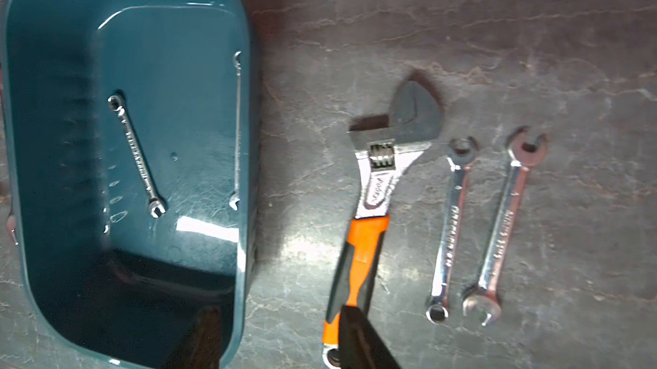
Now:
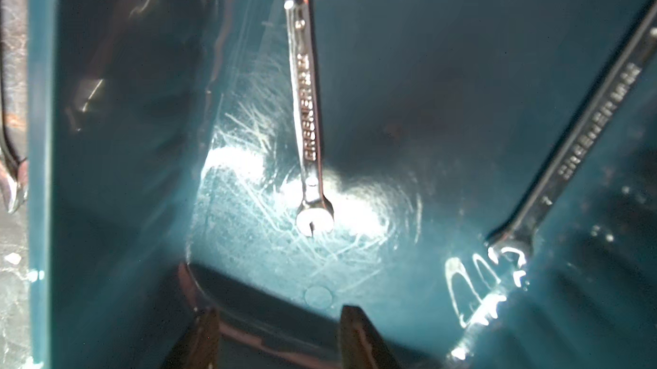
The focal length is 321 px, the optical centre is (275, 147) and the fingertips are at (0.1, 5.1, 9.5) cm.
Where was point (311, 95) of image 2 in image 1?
[136, 148]
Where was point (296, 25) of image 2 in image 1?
[122, 122]
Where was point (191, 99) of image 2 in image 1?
[91, 164]
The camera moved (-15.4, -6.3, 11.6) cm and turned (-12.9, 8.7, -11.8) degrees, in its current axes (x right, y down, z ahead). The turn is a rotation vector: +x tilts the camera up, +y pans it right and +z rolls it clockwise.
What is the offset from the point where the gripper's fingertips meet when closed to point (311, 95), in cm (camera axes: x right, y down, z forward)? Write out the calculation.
In image 1: (136, 148)
Lens distortion: small
Without the rotation = (136, 148) rotated by (12.9, -8.7, 11.8) degrees = (78, 34)
Shift in x = 78 - 311 = -233 px
Pixels from centre = 78 - 275 = -197 px
Depth = (focal length * move right - pixels from centre * move ahead) / shift = (321 * (-15.4) - (-197) * 11.6) / (-233) = (-4943.4 - (-2285.2)) / (-233) = -2658.2 / (-233) = 11.4 cm
Right of the camera = (x - centre x) * depth / focal length = (311 - 275) * 11.4 / 321 = 1.3 cm
Down from the camera = (y - centre y) * depth / focal length = (95 - 147) * 11.4 / 321 = -1.8 cm
Offset = (right, down, depth) - fingertips = (1.3, -1.8, 11.4) - (0.1, 5.1, 9.5) = (1.2, -6.9, 1.9) cm
Would closing now pinch that exact spot? no
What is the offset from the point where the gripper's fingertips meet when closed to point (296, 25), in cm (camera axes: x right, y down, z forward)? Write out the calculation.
In image 1: (122, 122)
Lens distortion: small
Without the rotation = (122, 122) rotated by (12.9, -8.7, 11.8) degrees = (64, -1)
Shift in x = 64 - 296 = -232 px
Pixels from centre = 64 - 275 = -211 px
Depth = (focal length * move right - pixels from centre * move ahead) / shift = (321 * (-15.4) - (-211) * 11.6) / (-232) = (-4943.4 - (-2447.6)) / (-232) = -2495.8 / (-232) = 10.8 cm
Right of the camera ~ 0.7 cm
Down from the camera ~ -3.8 cm
Offset = (right, down, depth) - fingertips = (0.7, -3.8, 10.8) - (0.1, 5.1, 9.5) = (0.6, -8.9, 1.3) cm
Would closing now pinch that exact spot? no
